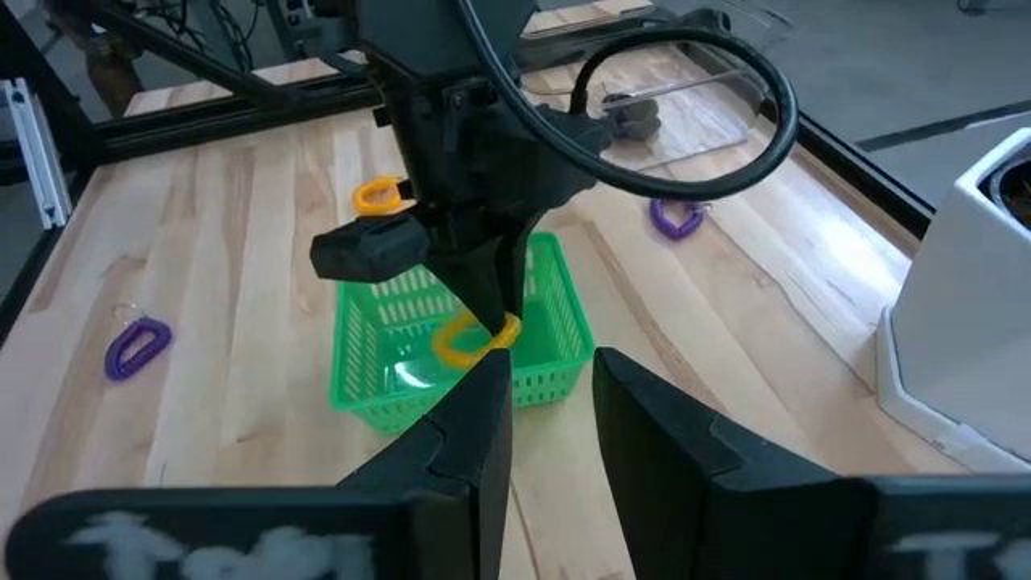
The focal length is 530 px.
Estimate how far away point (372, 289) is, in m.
0.368
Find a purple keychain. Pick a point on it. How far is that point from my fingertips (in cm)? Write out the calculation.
Where the fingertips would meet: at (564, 375), depth: about 10.9 cm
Purple keychain: at (679, 232), depth: about 43.4 cm
Ahead = object depth - fingertip depth = 43.4 - 10.9 = 32.5 cm
Right of the fingertips: about 12.6 cm
Down from the fingertips: about -6.3 cm
Straight-line distance = sqrt(ahead^2 + right^2 + down^2) = sqrt(32.5^2 + 12.6^2 + (-6.3)^2) = 35.4 cm
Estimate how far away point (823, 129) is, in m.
0.499
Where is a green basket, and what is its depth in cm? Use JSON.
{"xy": [392, 379], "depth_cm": 36.5}
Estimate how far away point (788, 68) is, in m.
2.434
